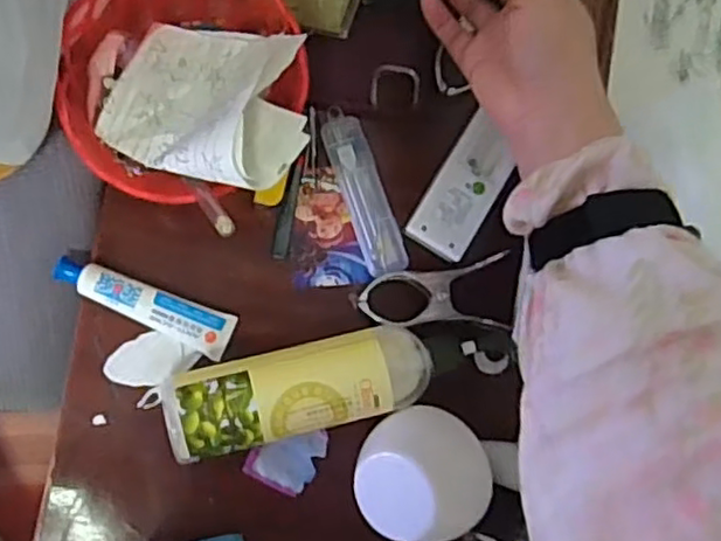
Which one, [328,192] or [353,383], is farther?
[328,192]

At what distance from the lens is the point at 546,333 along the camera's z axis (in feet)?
1.174

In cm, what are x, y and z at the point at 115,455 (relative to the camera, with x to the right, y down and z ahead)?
(-17.3, 13.0, 52.1)

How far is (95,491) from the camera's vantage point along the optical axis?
51.8 cm

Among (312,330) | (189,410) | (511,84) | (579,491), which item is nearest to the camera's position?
(579,491)

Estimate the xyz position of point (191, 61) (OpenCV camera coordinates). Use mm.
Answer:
(-110, -136, 478)

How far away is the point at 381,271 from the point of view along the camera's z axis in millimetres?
556

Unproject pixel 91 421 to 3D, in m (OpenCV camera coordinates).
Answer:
(-0.190, 0.106, 0.519)

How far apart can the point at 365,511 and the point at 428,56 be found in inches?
12.91

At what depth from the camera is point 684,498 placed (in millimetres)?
309

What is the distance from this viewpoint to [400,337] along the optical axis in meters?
0.526

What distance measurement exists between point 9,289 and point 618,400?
0.412 m

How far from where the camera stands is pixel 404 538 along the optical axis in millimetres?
479

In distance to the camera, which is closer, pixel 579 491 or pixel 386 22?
pixel 579 491

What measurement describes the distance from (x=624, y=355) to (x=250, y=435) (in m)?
0.250

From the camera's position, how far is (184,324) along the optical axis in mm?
524

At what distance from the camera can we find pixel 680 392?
32.3cm

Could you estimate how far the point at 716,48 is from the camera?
50.7 cm

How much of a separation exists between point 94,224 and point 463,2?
294 mm

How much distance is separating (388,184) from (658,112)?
195mm

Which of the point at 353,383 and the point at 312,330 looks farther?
the point at 312,330

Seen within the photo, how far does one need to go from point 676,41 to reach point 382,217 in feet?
0.738

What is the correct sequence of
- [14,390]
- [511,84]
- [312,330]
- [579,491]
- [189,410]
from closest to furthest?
1. [579,491]
2. [511,84]
3. [189,410]
4. [312,330]
5. [14,390]
